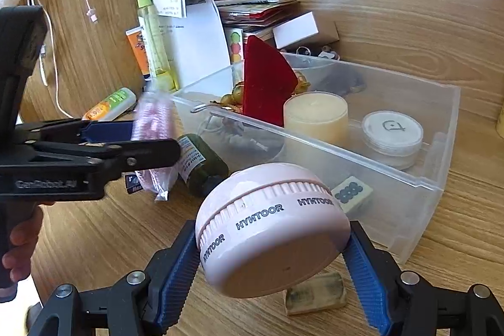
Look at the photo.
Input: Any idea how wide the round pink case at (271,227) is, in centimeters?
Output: 5.3 centimeters
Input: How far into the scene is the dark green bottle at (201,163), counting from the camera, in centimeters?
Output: 21.1 centimeters
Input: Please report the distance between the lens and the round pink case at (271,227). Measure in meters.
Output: 0.079 meters
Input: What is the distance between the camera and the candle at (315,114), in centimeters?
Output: 19.9 centimeters
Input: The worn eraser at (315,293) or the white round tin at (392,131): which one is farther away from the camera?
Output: the white round tin
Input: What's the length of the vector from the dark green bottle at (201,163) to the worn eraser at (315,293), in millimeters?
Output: 133 millimeters
